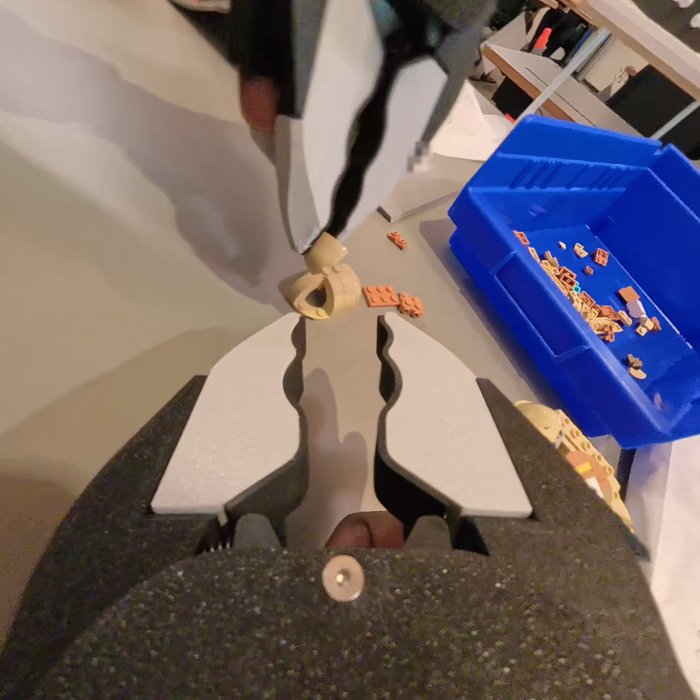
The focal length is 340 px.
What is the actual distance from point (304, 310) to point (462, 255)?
0.160 m

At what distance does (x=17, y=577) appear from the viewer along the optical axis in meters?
0.107

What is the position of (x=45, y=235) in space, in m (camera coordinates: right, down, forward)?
(-0.149, -0.057, 0.162)

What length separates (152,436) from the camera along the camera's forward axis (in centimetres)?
7.5

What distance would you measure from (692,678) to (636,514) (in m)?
0.072

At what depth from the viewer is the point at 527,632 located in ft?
0.152

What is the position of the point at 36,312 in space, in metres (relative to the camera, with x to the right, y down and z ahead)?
(-0.136, -0.017, 0.144)

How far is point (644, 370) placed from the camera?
32.2 cm

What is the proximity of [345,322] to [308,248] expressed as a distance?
0.204 feet

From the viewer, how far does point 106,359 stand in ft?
0.482

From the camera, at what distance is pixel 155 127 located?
227 mm

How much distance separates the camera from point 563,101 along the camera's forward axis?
142.2 centimetres

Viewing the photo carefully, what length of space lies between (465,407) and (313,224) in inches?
3.99

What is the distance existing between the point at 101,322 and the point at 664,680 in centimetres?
19.6

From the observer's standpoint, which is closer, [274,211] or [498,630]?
[498,630]

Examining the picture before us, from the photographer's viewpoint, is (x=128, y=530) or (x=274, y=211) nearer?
(x=128, y=530)

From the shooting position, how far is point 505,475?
7.1 centimetres

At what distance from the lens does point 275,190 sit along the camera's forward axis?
0.246 m

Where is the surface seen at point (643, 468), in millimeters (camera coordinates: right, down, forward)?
(190, 76, 230)

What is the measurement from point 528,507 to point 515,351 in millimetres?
221

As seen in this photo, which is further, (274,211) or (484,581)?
(274,211)
